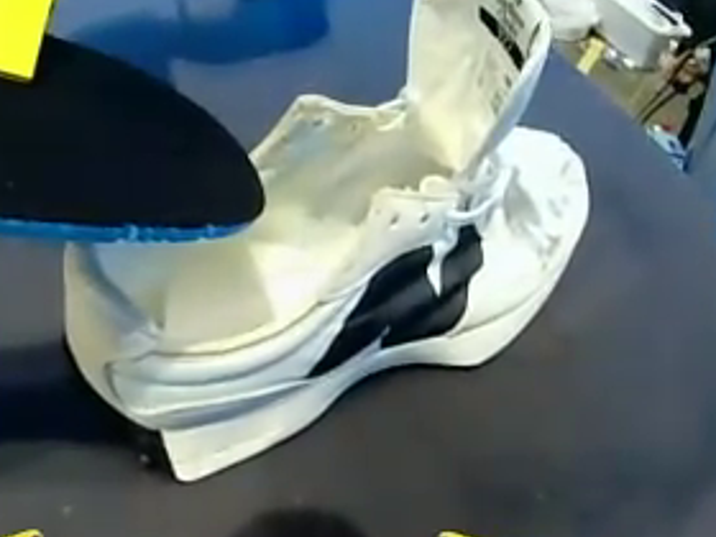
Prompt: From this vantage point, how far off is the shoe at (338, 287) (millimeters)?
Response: 188 millimeters

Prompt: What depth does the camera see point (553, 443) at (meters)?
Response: 0.253 meters

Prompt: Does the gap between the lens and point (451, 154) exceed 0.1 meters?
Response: yep

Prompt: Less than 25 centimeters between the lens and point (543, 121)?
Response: nope

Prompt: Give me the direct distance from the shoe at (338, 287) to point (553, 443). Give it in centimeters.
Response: 14.9 centimeters

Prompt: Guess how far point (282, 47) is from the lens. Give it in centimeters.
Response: 44.8 centimeters

